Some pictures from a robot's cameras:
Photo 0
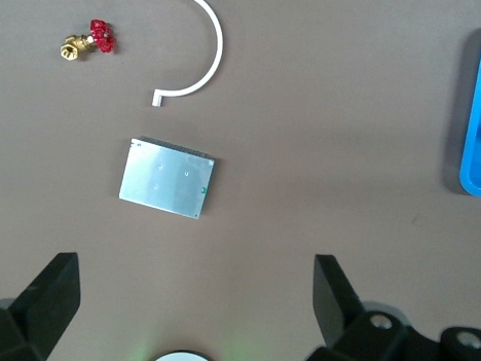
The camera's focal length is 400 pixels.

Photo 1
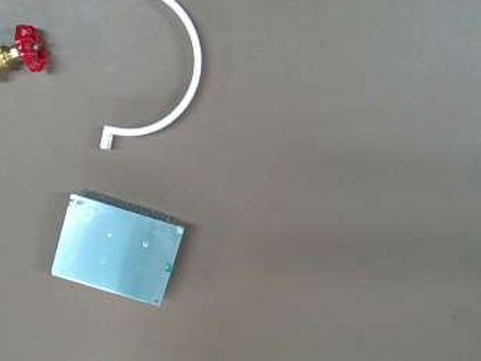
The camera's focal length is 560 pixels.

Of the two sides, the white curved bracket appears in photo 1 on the left.
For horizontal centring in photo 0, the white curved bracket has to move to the right.
